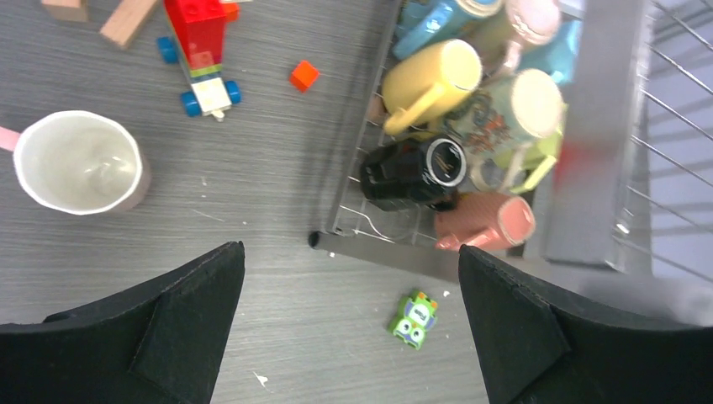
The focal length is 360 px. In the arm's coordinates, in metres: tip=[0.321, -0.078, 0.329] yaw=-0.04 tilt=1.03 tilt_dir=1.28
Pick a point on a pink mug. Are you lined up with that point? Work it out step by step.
Pink mug: at (488, 223)
Going straight down, the gripper lands at: (251, 244)
Offset right in the picture ≈ 0.238 m
Offset up in the picture ≈ 0.025 m
Picture right, in the arm's axes = (cos(yaw), sin(yaw)) = (cos(-0.04), sin(-0.04)) = (0.999, -0.040)
Picture up, in the arm's axes = (-sin(yaw), cos(yaw)) = (0.040, 0.999)
Move = offset right × picture right + offset up × picture up = 0.238 × (0.999, -0.040) + 0.025 × (0.040, 0.999) = (0.239, 0.015) m
New position = tip + move = (0.321, -0.078) + (0.239, 0.015) = (0.560, -0.063) m
Length of the move = √(0.239² + 0.015²) = 0.239 m
Lined up (within 0.02 m)? 0.239 ≥ 0.02, so no
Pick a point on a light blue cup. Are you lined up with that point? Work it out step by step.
Light blue cup: at (434, 21)
Going straight down, the gripper lands at: (251, 244)
Offset right in the picture ≈ 0.163 m
Offset up in the picture ≈ 0.240 m
Picture right, in the arm's axes = (cos(yaw), sin(yaw)) = (cos(-0.04), sin(-0.04)) = (0.999, -0.040)
Picture up, in the arm's axes = (-sin(yaw), cos(yaw)) = (0.040, 0.999)
Move = offset right × picture right + offset up × picture up = 0.163 × (0.999, -0.040) + 0.240 × (0.040, 0.999) = (0.172, 0.233) m
New position = tip + move = (0.321, -0.078) + (0.172, 0.233) = (0.493, 0.155) m
Length of the move = √(0.172² + 0.233²) = 0.290 m
Lined up (within 0.02 m)? 0.290 ≥ 0.02, so no
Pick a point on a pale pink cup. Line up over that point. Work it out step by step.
Pale pink cup: at (82, 172)
Going straight down, the gripper lands at: (251, 244)
Offset right in the picture ≈ -0.171 m
Offset up in the picture ≈ 0.072 m
Picture right, in the arm's axes = (cos(yaw), sin(yaw)) = (cos(-0.04), sin(-0.04)) = (0.999, -0.040)
Picture up, in the arm's axes = (-sin(yaw), cos(yaw)) = (0.040, 0.999)
Move = offset right × picture right + offset up × picture up = -0.171 × (0.999, -0.040) + 0.072 × (0.040, 0.999) = (-0.168, 0.079) m
New position = tip + move = (0.321, -0.078) + (-0.168, 0.079) = (0.153, 0.001) m
Length of the move = √((-0.168)² + 0.079²) = 0.186 m
Lined up before moving (within 0.02 m)? 0.186 ≥ 0.02, so no
